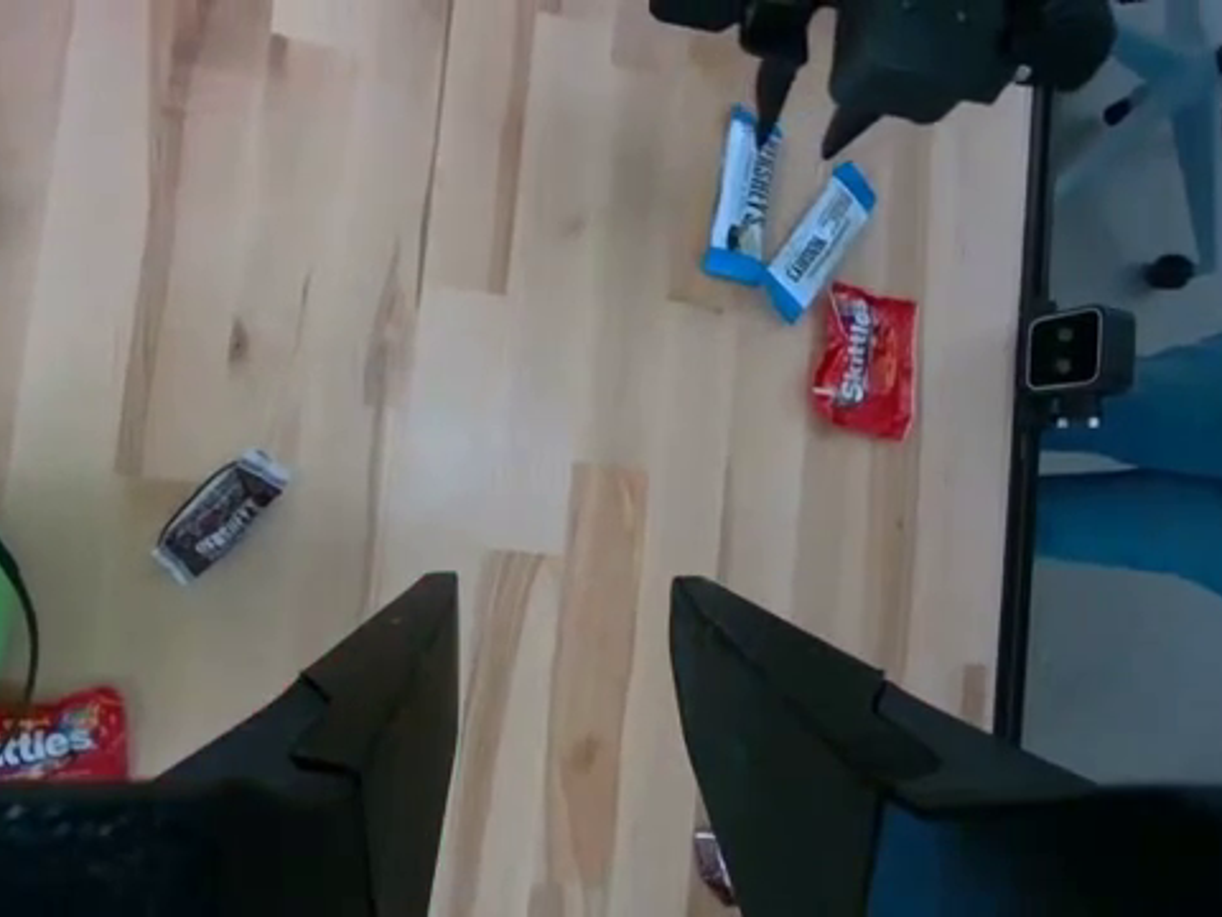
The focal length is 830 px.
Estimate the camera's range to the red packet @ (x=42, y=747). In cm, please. 35.5
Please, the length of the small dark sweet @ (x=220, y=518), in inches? 2.7
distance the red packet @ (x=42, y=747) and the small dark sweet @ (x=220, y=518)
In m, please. 0.124
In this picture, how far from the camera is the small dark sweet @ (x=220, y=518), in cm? 37.0
